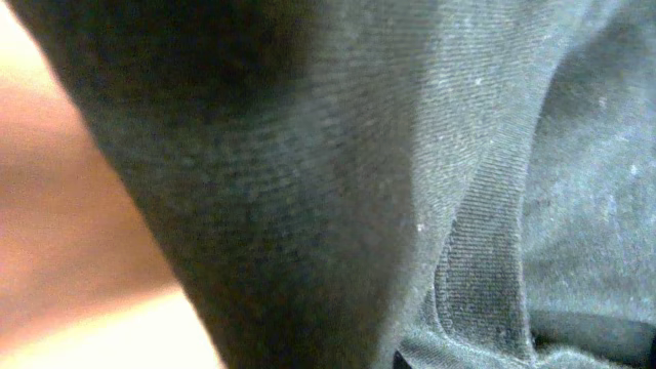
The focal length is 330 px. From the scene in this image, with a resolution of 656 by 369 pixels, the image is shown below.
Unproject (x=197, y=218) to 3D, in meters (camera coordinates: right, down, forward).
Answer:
(-0.028, 0.007, 0.071)

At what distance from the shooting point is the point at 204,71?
6.7cm

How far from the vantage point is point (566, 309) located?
17.3cm

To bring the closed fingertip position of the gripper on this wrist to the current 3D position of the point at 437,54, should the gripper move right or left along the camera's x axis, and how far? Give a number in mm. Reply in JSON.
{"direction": "right", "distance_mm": 33}

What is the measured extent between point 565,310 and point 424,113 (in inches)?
5.87

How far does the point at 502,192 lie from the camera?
0.125m

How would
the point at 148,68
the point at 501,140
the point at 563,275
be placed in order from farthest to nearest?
the point at 563,275
the point at 501,140
the point at 148,68

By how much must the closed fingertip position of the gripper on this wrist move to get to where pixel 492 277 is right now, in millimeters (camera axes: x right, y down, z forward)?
(64, 2, 32)

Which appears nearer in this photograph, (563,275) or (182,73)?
(182,73)

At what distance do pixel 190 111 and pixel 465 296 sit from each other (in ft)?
0.380

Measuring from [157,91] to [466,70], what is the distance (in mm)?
89

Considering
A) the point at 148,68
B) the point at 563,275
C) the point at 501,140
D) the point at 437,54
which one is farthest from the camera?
the point at 563,275

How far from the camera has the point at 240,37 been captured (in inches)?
2.69

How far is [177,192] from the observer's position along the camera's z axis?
70 millimetres

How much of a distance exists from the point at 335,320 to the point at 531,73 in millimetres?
118

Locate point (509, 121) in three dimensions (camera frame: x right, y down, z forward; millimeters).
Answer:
(67, -24, 123)

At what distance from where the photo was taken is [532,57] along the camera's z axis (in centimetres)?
12.7

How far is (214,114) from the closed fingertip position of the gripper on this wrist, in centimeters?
6.0

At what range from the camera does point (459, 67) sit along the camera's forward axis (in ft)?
0.338

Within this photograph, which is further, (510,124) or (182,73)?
(510,124)

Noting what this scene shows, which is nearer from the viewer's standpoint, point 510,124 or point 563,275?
point 510,124

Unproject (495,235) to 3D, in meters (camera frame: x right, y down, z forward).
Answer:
(0.063, 0.019, 0.125)

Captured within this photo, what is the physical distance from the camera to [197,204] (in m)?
0.070

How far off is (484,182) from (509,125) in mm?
24

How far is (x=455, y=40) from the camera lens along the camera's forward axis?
0.100 metres

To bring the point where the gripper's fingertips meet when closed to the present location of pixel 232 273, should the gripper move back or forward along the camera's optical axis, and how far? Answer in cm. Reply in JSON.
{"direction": "back", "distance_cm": 2.2}
